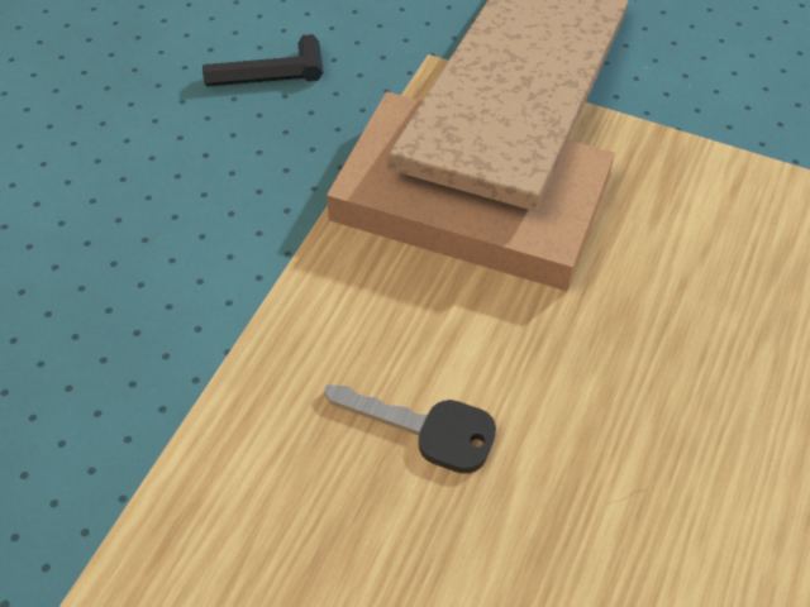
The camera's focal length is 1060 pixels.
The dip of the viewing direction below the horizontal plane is 53 deg.
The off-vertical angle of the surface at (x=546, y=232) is 90 deg.
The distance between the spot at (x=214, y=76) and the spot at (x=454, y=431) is 15.8cm.
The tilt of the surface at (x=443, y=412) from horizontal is 0 deg.
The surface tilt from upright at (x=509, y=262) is 0 deg.
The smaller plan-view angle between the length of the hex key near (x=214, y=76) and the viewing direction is 82 deg.
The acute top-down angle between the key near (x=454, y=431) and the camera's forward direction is 68 deg.
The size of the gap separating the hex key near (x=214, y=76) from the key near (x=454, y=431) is 12.6cm.
